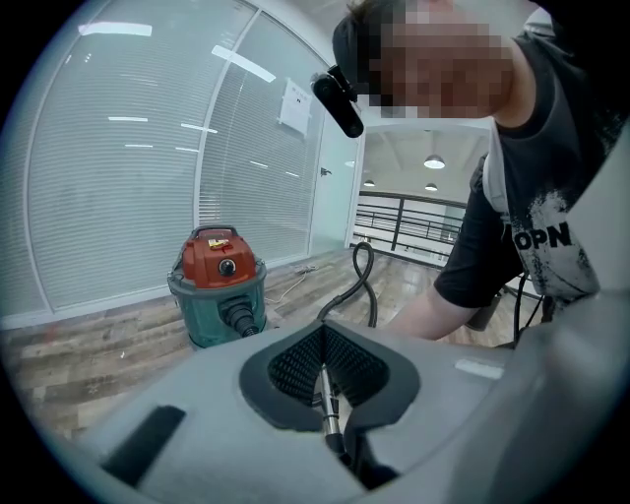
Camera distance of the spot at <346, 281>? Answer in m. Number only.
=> 1.25
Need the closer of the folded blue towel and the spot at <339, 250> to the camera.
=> no folded blue towel visible
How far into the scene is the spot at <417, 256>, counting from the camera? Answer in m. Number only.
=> 2.07
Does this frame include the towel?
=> no
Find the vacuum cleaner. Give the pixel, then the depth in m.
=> <218, 285>, 0.33 m
